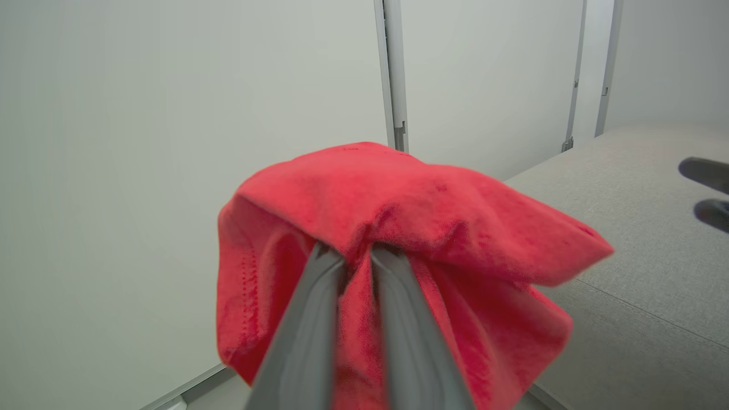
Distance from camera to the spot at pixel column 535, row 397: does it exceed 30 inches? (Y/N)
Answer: N
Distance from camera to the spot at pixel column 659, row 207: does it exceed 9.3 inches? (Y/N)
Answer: Y
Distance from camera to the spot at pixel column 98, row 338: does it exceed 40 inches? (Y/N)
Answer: N
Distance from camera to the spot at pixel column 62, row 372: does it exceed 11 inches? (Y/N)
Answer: Y
